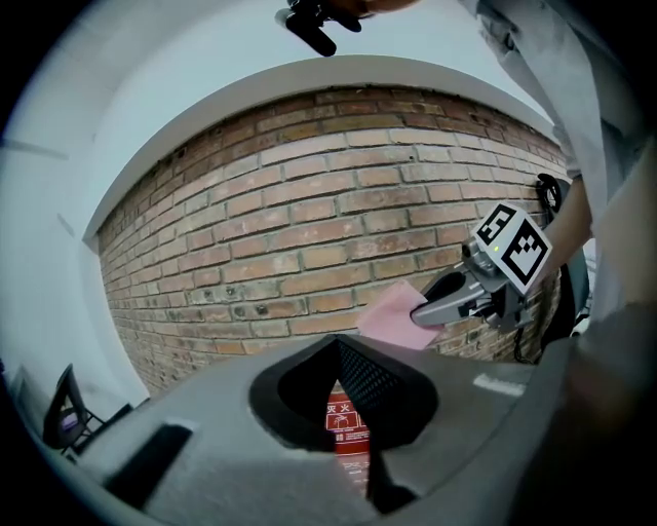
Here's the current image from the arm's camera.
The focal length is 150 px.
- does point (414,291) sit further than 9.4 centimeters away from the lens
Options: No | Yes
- Yes
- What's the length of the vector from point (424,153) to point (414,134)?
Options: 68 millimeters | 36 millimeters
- 68 millimeters
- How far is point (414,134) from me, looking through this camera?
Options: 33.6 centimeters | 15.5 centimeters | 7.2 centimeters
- 33.6 centimeters
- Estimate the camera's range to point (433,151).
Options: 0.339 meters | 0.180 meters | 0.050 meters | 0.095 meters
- 0.339 meters
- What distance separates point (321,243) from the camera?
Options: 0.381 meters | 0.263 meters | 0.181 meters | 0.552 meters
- 0.381 meters
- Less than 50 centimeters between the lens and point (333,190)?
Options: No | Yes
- Yes
